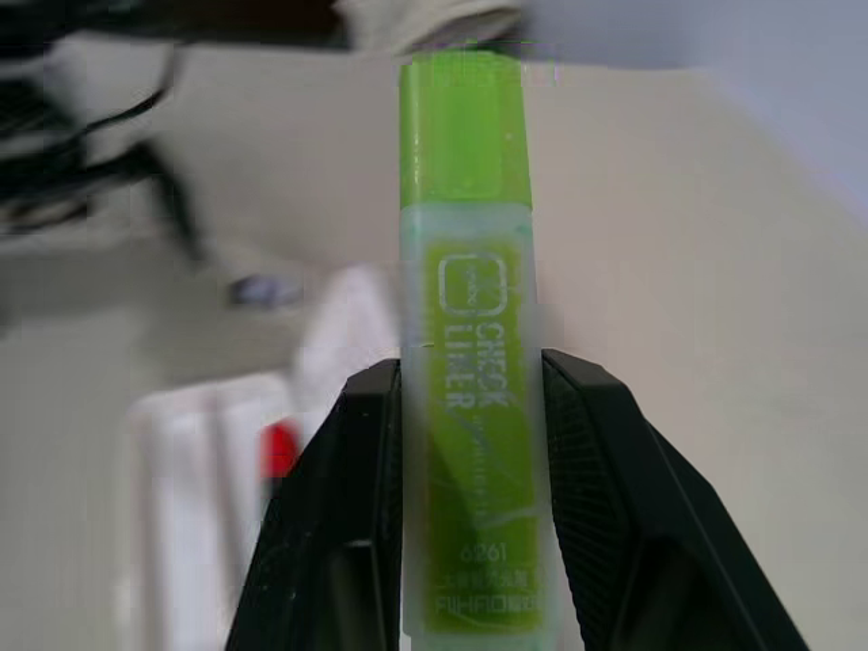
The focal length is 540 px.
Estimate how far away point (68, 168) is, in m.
0.230
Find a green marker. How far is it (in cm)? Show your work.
Position in the image: (478, 505)
Endpoints: (403, 352), (538, 350)
Span in pixels = √((538 − 403)² + (352 − 350)²) = 135 px
Real span ≈ 2.2 cm
Distance from the camera = focal length × real span / span in pixels = 540 × 2.2 / 135 = 8.8 cm
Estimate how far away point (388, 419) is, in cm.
7.2
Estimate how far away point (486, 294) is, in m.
0.088
